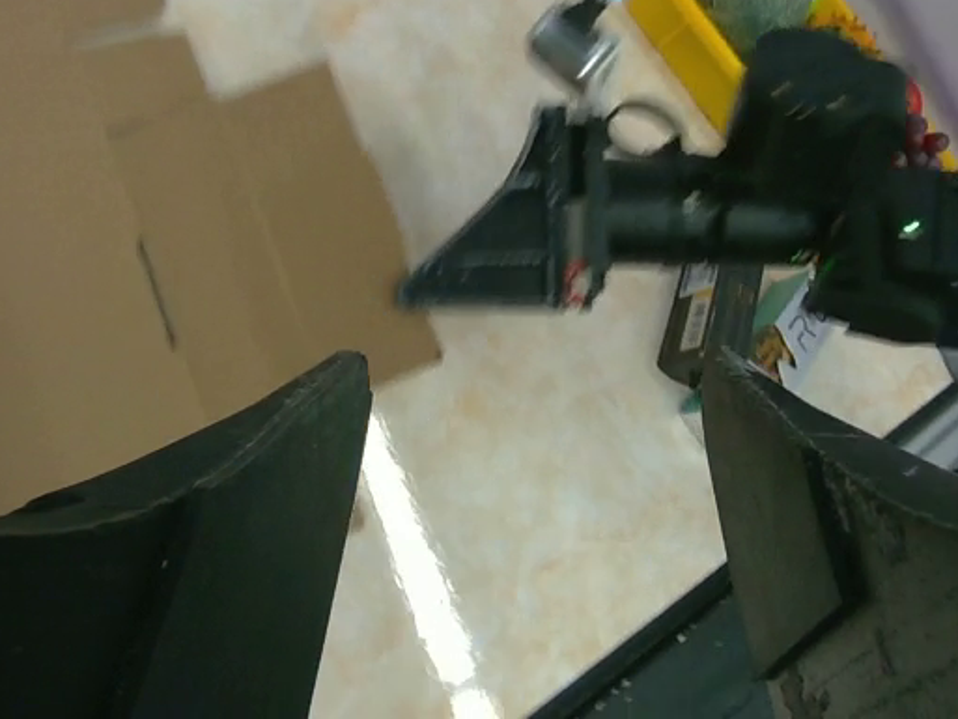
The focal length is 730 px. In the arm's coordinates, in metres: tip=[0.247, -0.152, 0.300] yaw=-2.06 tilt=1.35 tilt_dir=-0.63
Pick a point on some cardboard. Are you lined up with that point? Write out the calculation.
Cardboard: at (154, 247)
Where the gripper would land if it went straight down: (248, 512)
Gap right in the image: about -0.071 m
Gap up in the image: about 0.130 m
Image right, in the arm's axes = (cos(yaw), sin(yaw)) = (cos(-2.06), sin(-2.06)) = (-0.470, -0.883)
Image up, in the arm's axes = (-sin(yaw), cos(yaw)) = (0.883, -0.470)
Move = gap right * image right + gap up * image up = -0.071 * (-0.470, -0.883) + 0.130 * (0.883, -0.470) = (0.148, 0.002) m
Target = tip + move = (0.247, -0.152) + (0.148, 0.002) = (0.395, -0.150) m
Length of the move = sqrt(0.148^2 + 0.002^2) = 0.148 m
Lined up (within 0.02 m)? 0.148 >= 0.02, so no
